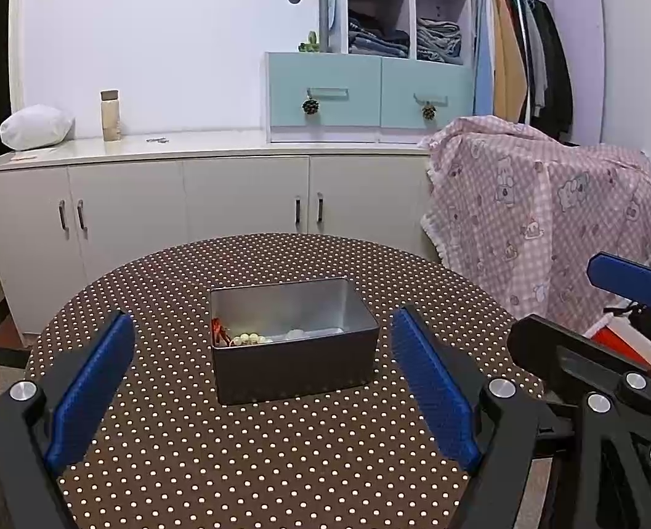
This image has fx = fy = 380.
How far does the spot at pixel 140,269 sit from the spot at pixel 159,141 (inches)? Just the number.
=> 32.7
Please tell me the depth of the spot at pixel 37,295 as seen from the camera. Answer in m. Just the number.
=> 1.081
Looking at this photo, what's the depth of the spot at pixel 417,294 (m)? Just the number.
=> 0.491
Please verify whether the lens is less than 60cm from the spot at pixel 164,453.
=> yes
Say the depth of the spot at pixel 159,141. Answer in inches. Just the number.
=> 45.5
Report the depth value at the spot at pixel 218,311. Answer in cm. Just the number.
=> 36.5
